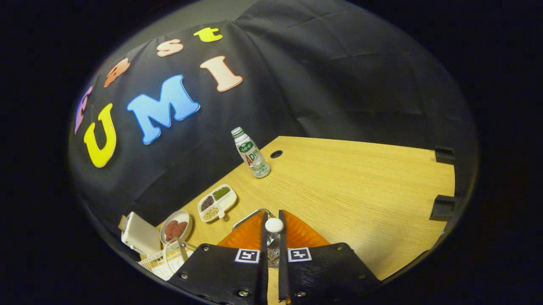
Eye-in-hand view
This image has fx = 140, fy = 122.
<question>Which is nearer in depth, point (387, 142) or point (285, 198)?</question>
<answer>Point (285, 198).</answer>
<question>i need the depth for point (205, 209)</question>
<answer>377 mm.</answer>
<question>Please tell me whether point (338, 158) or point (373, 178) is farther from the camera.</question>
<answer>Point (338, 158).</answer>
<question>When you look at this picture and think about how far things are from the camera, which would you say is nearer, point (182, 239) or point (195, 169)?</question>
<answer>Point (182, 239).</answer>
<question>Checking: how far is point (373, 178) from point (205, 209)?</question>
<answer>473 mm.</answer>
